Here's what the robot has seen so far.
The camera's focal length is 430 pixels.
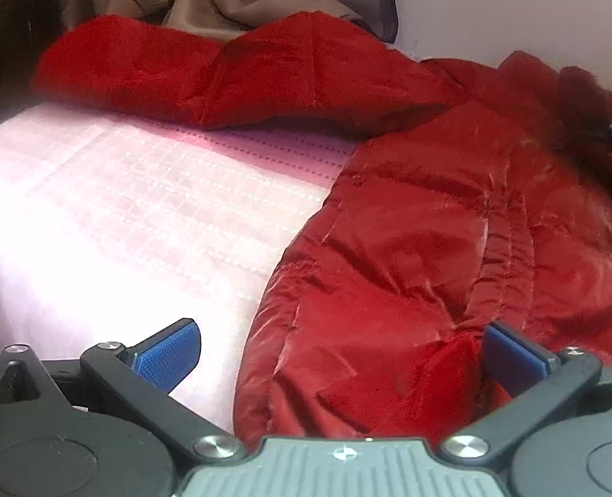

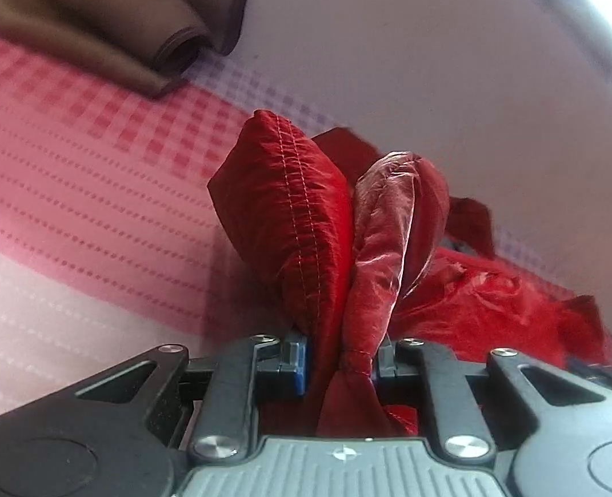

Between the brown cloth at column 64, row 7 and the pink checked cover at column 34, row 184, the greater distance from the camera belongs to the brown cloth.
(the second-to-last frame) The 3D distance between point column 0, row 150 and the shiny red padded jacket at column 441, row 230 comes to 35.3cm.
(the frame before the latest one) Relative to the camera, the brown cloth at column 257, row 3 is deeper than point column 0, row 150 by 24.7cm.
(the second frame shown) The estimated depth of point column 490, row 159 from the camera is 58.4cm.
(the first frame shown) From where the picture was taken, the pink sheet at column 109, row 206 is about 26.6cm away.
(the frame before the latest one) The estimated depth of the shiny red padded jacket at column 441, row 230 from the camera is 22.8cm.
